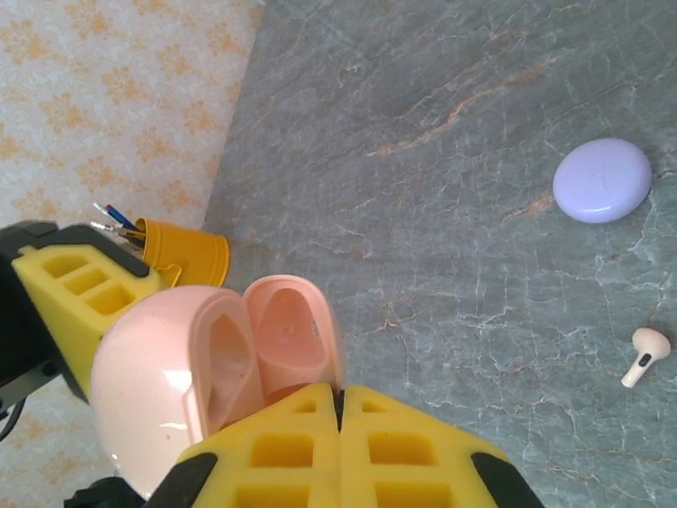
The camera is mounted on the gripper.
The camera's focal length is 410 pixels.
Input: distance from camera to the point at [414, 373]? A rough figure will do. Don't use digits.
Output: thirty-two centimetres
Input: For the point at [154, 224] and the point at [535, 433], whose distance to the camera is larger?
Output: the point at [154, 224]
Input: Judging from the image, how far is the point at [441, 196] from the point at [535, 433]? A rough figure will do. Don't use digits.
Output: eighteen centimetres
Input: please estimate depth for the point at [441, 196]
A rough figure will do. Don't use digits.
Output: thirty-three centimetres
